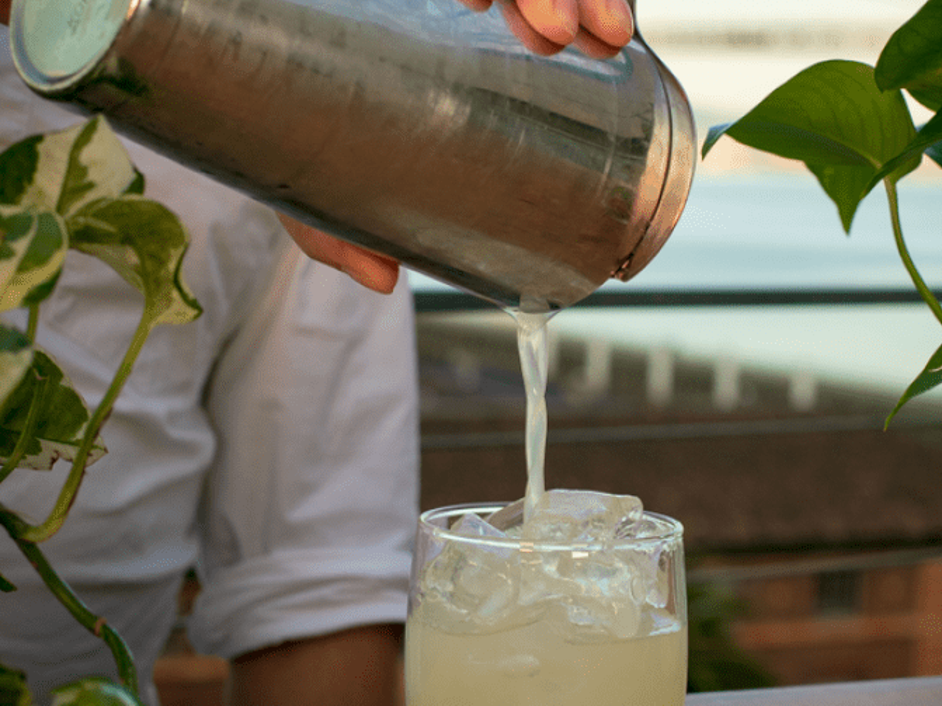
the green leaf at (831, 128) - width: 0.058 meters
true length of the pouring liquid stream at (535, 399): 0.065 meters
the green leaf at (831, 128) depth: 0.570 meters
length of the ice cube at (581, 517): 0.037 meters
